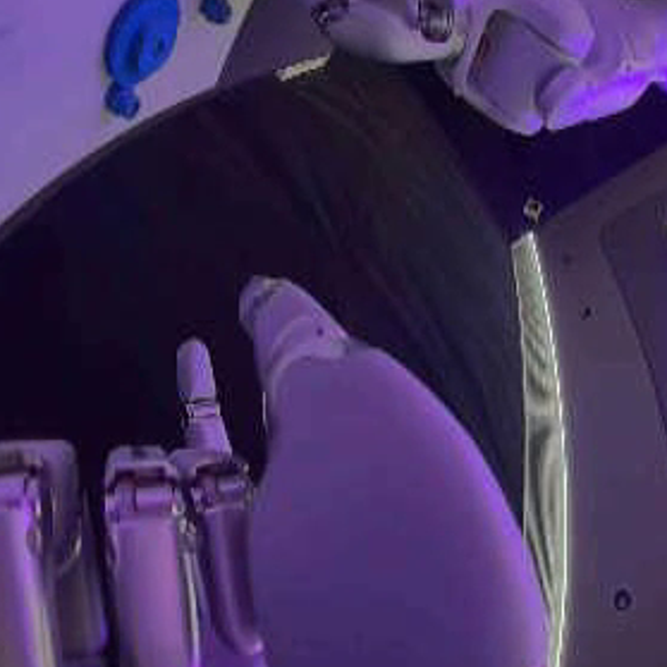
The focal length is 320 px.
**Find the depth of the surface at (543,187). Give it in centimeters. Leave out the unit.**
243.9

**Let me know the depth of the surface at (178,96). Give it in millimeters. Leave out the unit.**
279

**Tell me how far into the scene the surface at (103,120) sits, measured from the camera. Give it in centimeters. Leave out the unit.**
19.7

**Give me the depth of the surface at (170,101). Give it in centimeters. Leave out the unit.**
27.4

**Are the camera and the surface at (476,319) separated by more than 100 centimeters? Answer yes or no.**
yes

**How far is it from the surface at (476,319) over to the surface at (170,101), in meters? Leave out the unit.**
1.565

